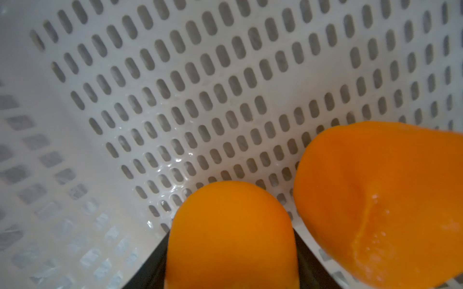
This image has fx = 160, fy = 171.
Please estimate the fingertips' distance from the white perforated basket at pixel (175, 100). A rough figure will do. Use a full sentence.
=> Distance from the claw tips to the white perforated basket at pixel (175, 100) is estimated at 8 centimeters.
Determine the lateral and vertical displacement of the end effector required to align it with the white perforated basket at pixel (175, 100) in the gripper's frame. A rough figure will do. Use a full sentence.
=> The alignment correction needed for the white perforated basket at pixel (175, 100) in the gripper frame is 3 centimeters to the left and 7 centimeters up.
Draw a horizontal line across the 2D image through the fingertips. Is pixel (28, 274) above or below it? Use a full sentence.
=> In the 2D image, pixel (28, 274) is below the fingertips.
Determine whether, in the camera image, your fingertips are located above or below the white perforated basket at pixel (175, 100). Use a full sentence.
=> The fingertips appear below the white perforated basket at pixel (175, 100) in the camera image.
